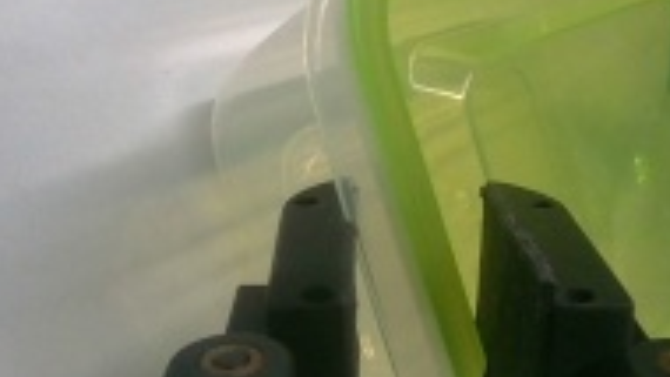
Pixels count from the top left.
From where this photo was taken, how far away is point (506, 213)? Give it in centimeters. 10.1 cm
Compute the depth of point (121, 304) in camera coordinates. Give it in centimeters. 12.2 cm
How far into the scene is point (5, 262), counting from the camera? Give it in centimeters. 11.2 cm
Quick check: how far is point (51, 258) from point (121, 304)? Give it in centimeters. 1.3 cm
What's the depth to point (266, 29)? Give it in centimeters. 16.0 cm
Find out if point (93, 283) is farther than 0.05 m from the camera yes
